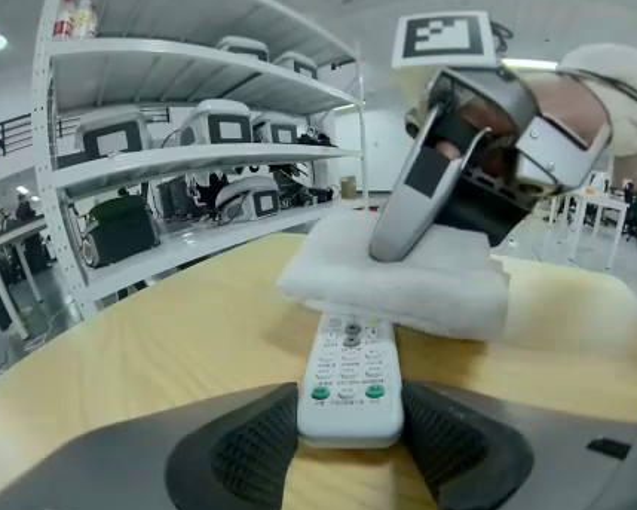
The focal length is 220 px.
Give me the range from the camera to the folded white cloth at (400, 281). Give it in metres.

Around 0.128 metres

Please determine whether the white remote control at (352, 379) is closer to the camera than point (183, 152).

Yes

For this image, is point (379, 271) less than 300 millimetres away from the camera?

Yes

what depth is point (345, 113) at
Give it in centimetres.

Around 530.3 centimetres

